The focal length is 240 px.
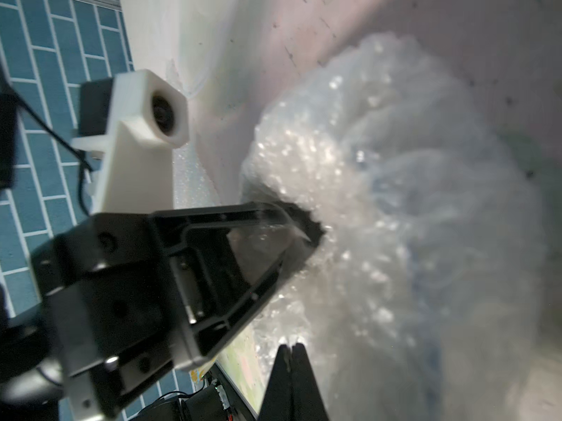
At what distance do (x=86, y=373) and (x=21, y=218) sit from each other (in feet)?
1.921

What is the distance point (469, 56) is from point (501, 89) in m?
0.016

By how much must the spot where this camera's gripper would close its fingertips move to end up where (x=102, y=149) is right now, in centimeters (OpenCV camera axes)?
(-8.9, -8.0, 2.3)

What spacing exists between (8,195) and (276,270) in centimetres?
61.5

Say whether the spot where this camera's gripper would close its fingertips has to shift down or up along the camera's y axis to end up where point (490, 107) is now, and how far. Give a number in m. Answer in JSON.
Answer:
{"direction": "up", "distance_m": 0.086}

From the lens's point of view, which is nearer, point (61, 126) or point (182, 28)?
point (182, 28)

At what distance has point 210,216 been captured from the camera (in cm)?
10.5

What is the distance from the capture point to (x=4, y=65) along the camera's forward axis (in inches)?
17.86

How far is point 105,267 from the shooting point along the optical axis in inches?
3.18

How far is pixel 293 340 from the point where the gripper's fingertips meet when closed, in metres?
0.017

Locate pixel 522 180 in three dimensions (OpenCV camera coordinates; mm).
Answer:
(80, -9, 77)

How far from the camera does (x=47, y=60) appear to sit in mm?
492

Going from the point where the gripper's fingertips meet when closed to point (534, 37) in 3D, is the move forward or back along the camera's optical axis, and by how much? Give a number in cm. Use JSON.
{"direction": "back", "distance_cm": 2.3}

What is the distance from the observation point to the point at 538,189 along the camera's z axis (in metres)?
0.076

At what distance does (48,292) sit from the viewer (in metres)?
0.079

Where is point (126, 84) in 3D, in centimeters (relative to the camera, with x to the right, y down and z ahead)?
(-7.5, -5.8, 11.7)

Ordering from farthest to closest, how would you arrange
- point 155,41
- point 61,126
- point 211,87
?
point 61,126, point 155,41, point 211,87

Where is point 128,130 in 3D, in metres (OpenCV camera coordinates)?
(-0.075, -0.036, 0.118)

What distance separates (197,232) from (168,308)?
3.1 centimetres

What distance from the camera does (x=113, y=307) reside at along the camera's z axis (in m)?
0.083

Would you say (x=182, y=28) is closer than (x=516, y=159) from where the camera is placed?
No

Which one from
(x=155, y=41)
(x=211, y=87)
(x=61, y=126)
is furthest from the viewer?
(x=61, y=126)

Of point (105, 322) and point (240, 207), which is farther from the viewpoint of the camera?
point (240, 207)

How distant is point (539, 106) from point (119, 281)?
14.9cm

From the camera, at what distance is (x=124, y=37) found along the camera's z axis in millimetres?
579

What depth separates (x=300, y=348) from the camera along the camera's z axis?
0.286ft

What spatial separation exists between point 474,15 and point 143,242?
0.143m
